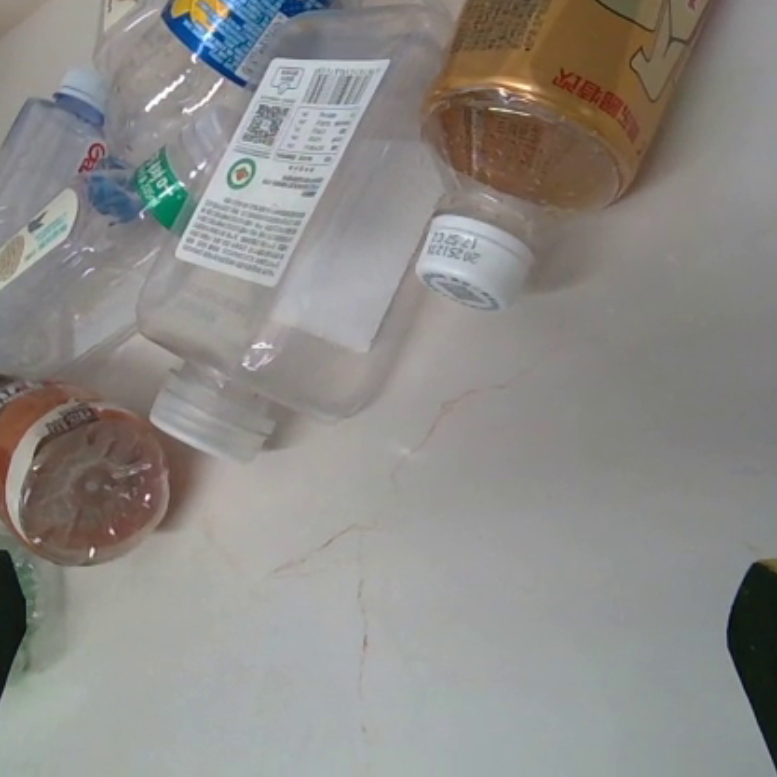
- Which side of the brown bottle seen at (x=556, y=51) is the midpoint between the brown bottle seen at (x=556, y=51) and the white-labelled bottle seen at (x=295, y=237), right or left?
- left
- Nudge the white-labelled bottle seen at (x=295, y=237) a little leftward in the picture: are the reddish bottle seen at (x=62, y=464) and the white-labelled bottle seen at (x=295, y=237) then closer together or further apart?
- closer together
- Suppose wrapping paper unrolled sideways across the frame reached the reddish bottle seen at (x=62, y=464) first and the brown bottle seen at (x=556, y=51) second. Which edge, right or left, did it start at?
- left
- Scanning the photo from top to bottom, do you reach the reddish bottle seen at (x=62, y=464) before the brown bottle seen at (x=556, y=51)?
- no
